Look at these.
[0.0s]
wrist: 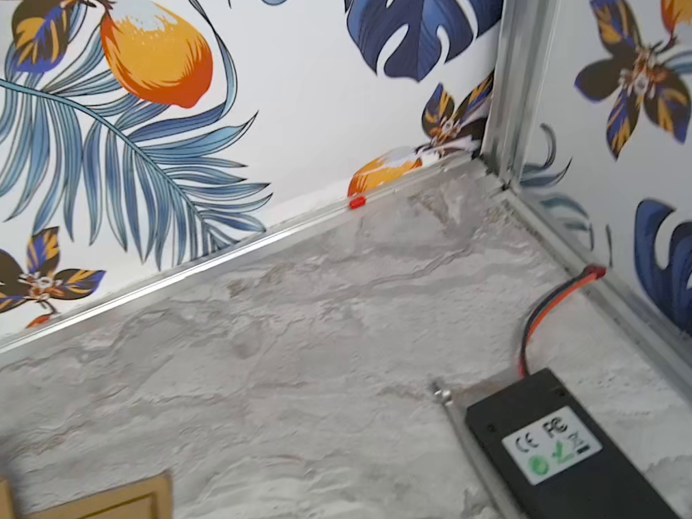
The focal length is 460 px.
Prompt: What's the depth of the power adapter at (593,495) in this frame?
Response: Close to 27.7 cm.

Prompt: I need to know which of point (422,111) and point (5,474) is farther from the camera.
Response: Point (422,111) lies farther out.

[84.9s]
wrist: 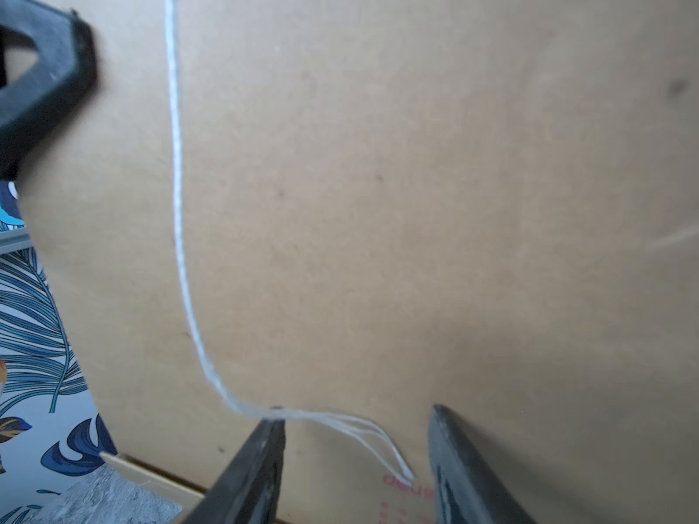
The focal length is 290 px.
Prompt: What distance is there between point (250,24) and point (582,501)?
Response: I'd say 16.2 cm.

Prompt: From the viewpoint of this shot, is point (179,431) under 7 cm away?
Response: No.

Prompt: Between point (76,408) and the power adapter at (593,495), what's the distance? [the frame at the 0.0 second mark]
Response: About 40.1 cm, straight-line.

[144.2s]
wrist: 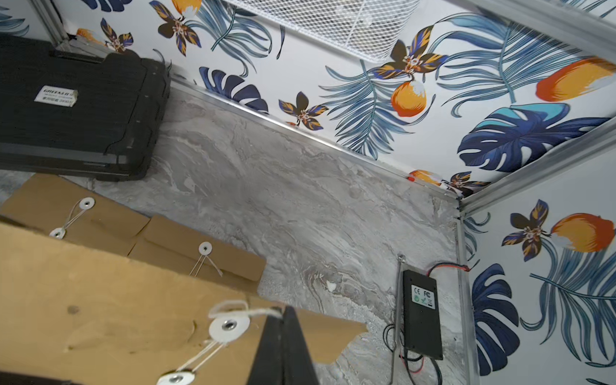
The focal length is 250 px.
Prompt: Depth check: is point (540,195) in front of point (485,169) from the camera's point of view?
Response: Yes.

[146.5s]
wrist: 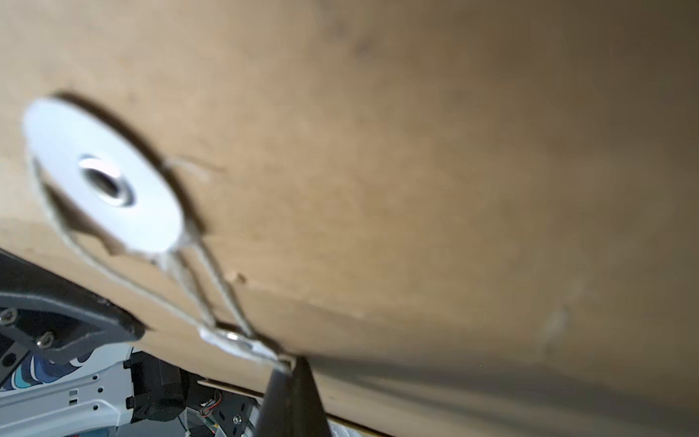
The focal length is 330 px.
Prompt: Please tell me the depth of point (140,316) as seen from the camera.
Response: Roughly 10.9 cm.

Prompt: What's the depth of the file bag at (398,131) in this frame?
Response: About 3.3 cm.

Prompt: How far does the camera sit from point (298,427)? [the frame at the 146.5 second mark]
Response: The depth is 7.1 cm.

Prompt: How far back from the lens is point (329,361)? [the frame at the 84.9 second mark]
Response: Somewhere near 10.6 cm.

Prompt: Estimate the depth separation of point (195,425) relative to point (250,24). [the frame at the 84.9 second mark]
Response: Point (195,425) sits 7.0 cm further back.

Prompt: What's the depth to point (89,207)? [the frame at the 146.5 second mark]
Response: Point (89,207) sits about 4.5 cm away.

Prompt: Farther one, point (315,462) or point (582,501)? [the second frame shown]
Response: It would be point (315,462).

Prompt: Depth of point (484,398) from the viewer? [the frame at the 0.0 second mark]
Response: Somewhere near 34.7 cm.

